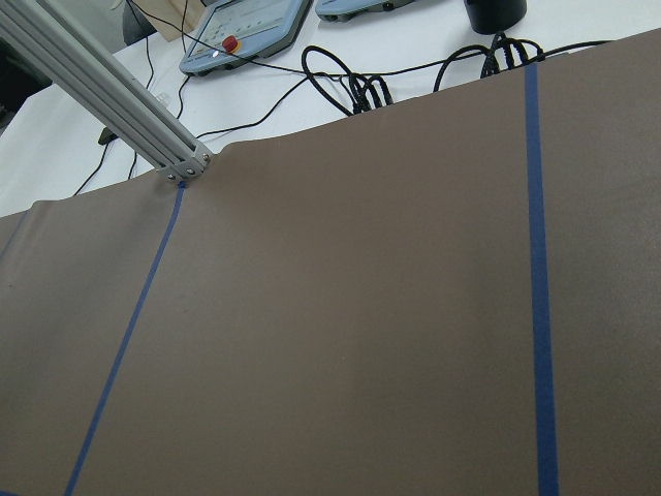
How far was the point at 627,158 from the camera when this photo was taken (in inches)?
12.81

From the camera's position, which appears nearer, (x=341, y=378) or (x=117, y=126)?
(x=341, y=378)

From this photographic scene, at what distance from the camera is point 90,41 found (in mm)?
455

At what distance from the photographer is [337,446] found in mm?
321

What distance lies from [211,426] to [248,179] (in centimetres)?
26.6

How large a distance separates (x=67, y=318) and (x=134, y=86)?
284 millimetres

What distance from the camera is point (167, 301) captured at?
0.49 metres

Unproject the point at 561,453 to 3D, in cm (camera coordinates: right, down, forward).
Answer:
(12.5, 11.2, 25.7)

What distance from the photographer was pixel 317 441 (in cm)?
33.0

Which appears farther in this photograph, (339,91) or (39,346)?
(339,91)

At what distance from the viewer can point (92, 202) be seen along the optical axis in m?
0.69

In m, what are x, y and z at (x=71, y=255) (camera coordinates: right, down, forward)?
(-0.350, 0.013, 0.644)

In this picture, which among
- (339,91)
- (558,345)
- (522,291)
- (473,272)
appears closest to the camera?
(558,345)

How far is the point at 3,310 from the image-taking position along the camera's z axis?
0.66 meters

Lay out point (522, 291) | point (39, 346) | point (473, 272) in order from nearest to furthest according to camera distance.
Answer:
point (522, 291)
point (473, 272)
point (39, 346)

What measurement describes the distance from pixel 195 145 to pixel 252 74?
0.37m

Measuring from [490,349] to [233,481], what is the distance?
205 millimetres

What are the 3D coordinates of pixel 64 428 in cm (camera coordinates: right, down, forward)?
(-26.2, 17.9, 46.7)

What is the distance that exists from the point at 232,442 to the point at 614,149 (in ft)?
1.15

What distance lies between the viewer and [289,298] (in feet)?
1.35

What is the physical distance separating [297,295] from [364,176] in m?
0.13

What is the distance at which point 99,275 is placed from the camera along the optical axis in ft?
1.91

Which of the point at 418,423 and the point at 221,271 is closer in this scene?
the point at 418,423
